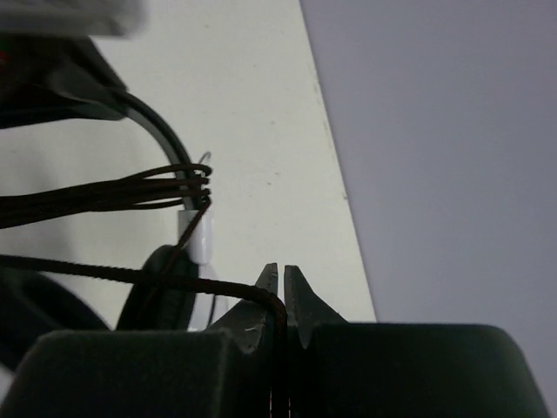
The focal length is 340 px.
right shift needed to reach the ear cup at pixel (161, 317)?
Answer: nope
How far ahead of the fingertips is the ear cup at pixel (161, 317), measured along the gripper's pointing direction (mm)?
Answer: Close to 12 millimetres.
